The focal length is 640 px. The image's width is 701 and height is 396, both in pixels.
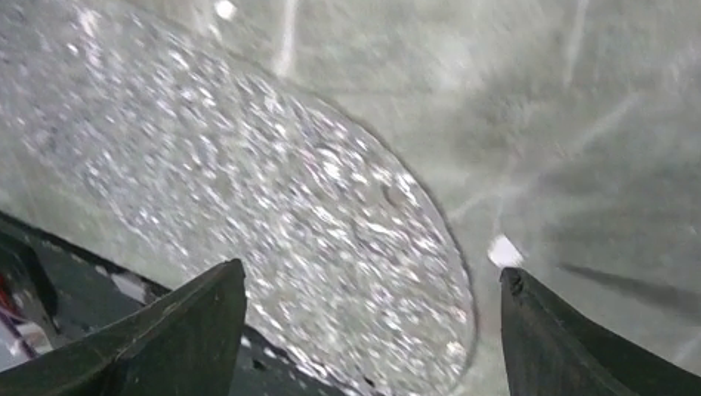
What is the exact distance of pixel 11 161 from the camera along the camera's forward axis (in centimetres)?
38.1

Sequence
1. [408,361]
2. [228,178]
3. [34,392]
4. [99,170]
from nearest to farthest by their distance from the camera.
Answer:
1. [34,392]
2. [408,361]
3. [228,178]
4. [99,170]

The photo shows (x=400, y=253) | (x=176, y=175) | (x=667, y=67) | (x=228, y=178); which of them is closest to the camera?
(x=667, y=67)

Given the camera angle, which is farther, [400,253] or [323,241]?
[323,241]

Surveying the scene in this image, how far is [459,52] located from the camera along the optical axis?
0.14 m

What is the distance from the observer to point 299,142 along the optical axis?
0.20m

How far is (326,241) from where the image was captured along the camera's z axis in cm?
21.1

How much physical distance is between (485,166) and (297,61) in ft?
0.20

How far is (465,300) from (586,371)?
9.9 cm

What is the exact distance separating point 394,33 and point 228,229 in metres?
0.12

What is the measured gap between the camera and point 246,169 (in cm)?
22.1

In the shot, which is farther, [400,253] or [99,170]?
[99,170]

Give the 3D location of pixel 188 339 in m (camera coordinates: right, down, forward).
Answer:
(-0.027, 0.024, 0.111)

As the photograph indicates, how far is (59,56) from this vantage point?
0.899ft

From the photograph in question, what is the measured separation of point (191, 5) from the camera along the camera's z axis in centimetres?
19.9

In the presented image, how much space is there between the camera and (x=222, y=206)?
0.24 m

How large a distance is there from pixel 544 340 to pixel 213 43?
5.68 inches

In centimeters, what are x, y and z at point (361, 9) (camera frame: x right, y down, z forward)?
(0.3, -4.6, 15.6)

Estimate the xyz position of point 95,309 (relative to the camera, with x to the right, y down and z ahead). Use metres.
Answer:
(-0.154, 0.067, 0.399)

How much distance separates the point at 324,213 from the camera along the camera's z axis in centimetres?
20.4

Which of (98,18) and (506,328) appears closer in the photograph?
(506,328)

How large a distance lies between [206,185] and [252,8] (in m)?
0.08

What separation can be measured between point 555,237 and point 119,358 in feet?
0.33
